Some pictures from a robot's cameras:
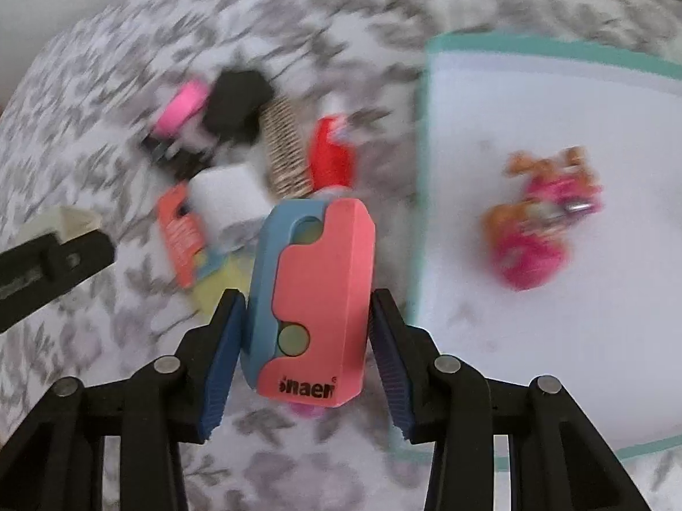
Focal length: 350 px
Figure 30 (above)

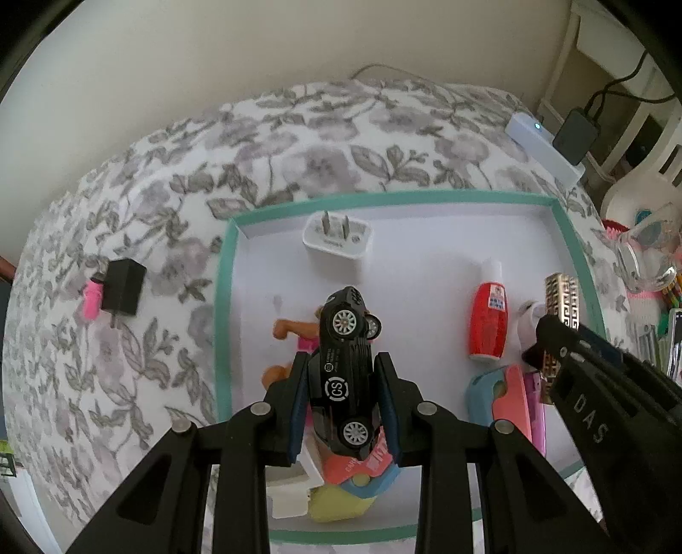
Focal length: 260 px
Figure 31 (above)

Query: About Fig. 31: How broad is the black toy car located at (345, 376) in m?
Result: It measures about 0.026 metres.
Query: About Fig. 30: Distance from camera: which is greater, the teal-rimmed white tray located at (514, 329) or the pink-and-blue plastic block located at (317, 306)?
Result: Probably the teal-rimmed white tray.
